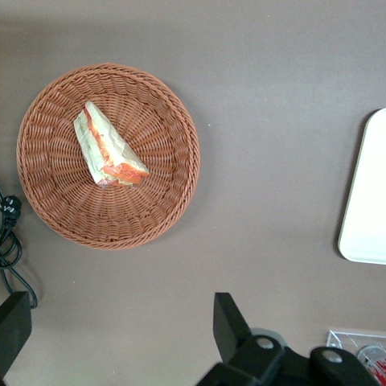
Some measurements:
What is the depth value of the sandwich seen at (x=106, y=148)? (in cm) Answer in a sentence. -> From the viewpoint of this photo, the sandwich seen at (x=106, y=148) is 43.6 centimetres away.
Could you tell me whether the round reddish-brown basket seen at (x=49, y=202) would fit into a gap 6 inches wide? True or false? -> False
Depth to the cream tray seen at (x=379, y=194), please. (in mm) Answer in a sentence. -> The z-distance from the camera to the cream tray seen at (x=379, y=194) is 530 millimetres.
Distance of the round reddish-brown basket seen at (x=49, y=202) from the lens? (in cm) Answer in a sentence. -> The camera sees the round reddish-brown basket seen at (x=49, y=202) at a depth of 53.8 centimetres.
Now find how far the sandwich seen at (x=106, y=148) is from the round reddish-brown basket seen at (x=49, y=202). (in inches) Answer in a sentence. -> The segment joining the round reddish-brown basket seen at (x=49, y=202) and the sandwich seen at (x=106, y=148) has a length of 6.7 inches.
